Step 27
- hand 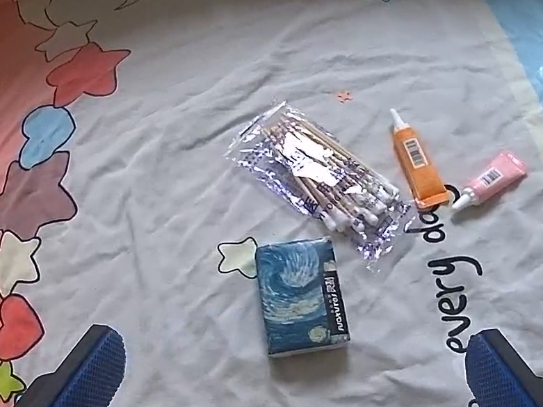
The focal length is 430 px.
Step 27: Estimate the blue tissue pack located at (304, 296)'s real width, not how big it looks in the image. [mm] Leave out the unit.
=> 45
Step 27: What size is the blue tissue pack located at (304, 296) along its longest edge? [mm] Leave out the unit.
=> 64
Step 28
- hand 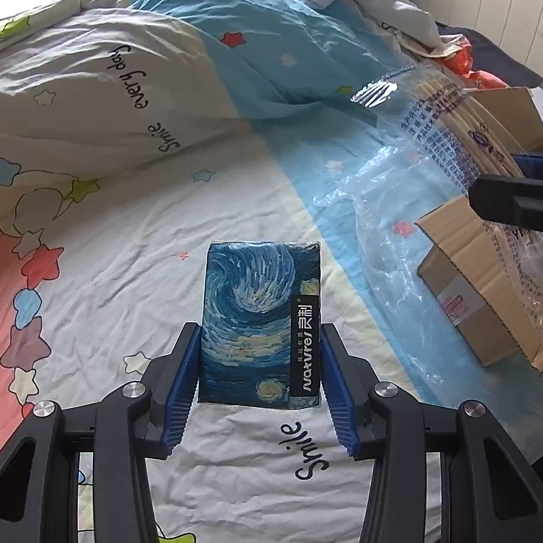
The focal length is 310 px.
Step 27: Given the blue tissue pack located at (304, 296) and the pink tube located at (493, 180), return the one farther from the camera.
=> pink tube
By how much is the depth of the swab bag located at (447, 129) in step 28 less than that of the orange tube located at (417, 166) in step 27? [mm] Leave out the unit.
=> 183
